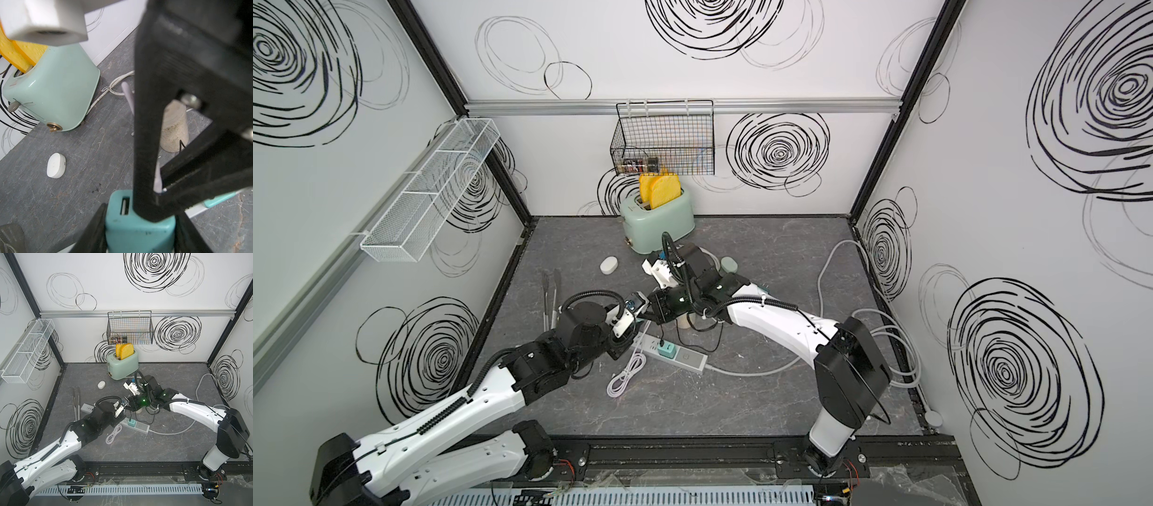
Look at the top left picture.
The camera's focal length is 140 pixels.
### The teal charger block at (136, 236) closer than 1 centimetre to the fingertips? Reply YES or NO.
NO.

